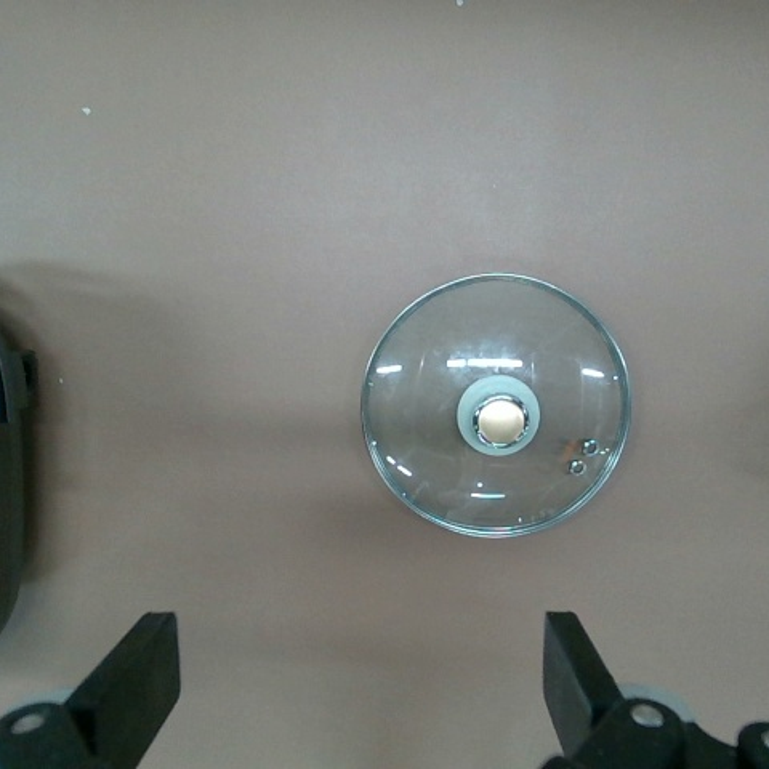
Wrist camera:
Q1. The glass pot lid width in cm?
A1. 23

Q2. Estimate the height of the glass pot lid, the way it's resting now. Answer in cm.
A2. 6

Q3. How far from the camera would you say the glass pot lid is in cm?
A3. 50

